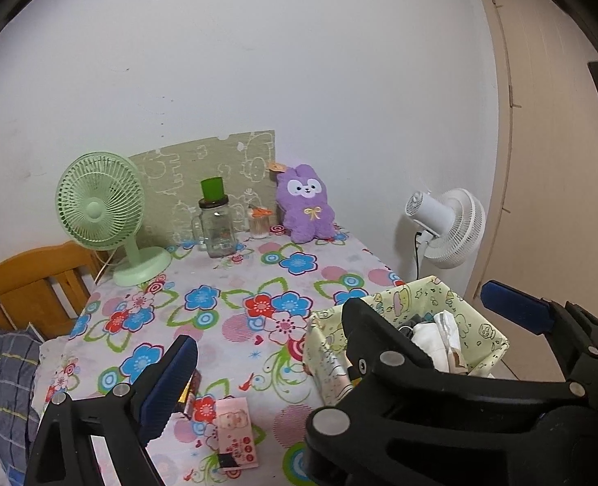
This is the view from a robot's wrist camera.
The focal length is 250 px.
[request] Pick the nearer of pixel (458, 138) and pixel (424, 287).
[reply] The nearer one is pixel (424, 287).
[request] Depth-wise, which is further back, pixel (269, 249) or pixel (284, 407)?
[reply] Pixel (269, 249).
[request] How far back from the lens is pixel (153, 419)? Round it.
[reply] About 6 centimeters from the camera.
[request] Please verify whether the lens is less than 2 centimeters from pixel (129, 427).
[reply] no
[request] depth of pixel (113, 221)
Round it.
[reply] 40 centimeters.
